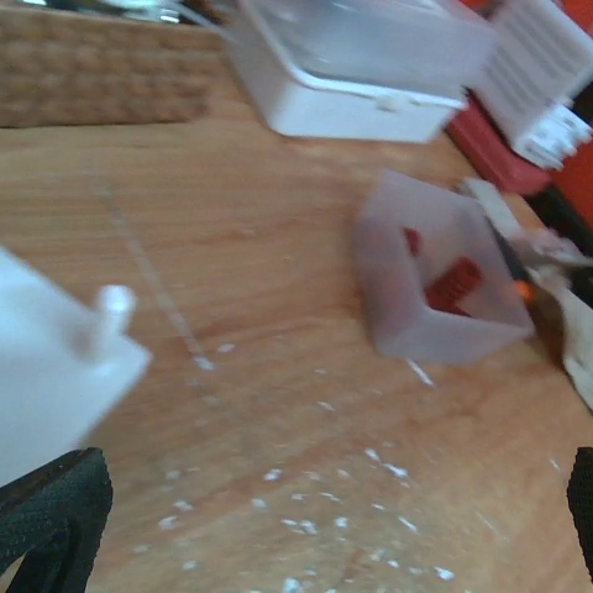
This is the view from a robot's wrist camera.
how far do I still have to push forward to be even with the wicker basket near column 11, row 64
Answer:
24.6 cm
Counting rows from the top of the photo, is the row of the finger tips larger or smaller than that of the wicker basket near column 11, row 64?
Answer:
larger
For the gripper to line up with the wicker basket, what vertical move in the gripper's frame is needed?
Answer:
up: 7.7 cm
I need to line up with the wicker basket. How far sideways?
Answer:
left: 19.8 cm
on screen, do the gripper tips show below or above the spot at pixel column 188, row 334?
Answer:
below
